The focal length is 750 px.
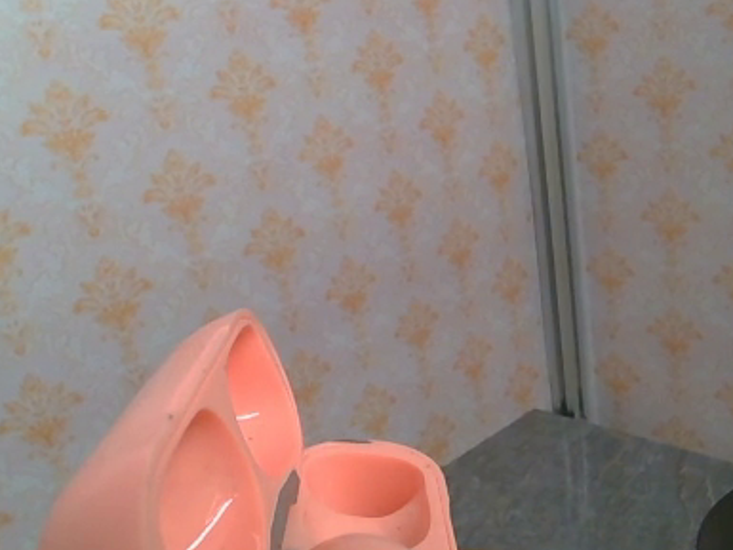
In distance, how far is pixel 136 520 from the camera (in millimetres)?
51

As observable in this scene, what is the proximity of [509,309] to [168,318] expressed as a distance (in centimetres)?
40.6

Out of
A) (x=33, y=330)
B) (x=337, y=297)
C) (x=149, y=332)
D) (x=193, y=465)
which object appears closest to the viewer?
(x=193, y=465)

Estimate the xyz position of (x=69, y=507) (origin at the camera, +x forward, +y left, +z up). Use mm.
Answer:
(54, 22, -17)

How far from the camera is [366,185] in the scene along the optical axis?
680mm

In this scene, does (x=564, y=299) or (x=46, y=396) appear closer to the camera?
(x=46, y=396)

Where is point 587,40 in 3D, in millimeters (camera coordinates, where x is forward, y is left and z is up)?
(761, -219, 231)

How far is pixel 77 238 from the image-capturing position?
0.515 meters

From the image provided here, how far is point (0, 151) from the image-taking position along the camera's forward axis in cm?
48.0

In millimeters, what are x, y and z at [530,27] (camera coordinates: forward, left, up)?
(774, -165, 248)

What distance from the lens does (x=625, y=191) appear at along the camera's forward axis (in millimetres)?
777

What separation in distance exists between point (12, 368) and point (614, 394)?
0.641 m

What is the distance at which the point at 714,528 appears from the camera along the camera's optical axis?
215mm

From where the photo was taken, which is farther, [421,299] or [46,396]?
[421,299]

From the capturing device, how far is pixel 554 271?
83.9 cm

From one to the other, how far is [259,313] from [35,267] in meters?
0.184

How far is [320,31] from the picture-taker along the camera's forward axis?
634 mm

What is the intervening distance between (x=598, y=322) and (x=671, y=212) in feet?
0.518

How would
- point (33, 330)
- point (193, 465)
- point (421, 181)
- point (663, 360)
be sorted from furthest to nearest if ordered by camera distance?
point (663, 360) → point (421, 181) → point (33, 330) → point (193, 465)

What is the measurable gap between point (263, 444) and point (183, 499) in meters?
0.028

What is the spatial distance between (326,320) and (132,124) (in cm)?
23.6

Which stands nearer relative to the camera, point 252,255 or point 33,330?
point 33,330

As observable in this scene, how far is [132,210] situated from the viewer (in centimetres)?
54.0
